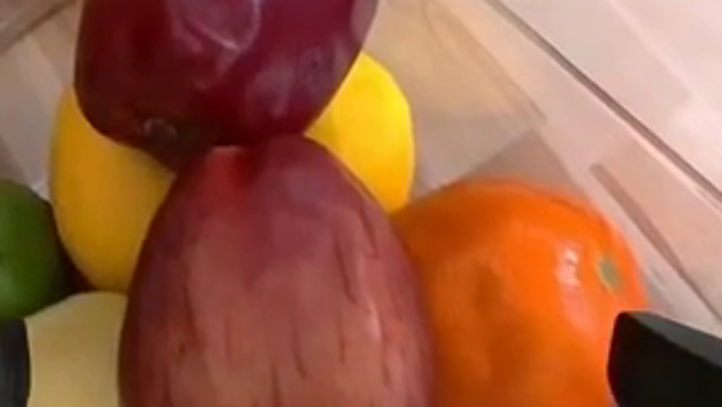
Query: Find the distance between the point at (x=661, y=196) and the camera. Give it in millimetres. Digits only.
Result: 278
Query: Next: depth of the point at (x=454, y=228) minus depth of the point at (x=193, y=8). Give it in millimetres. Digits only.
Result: 37
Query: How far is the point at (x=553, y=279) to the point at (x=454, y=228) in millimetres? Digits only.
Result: 25
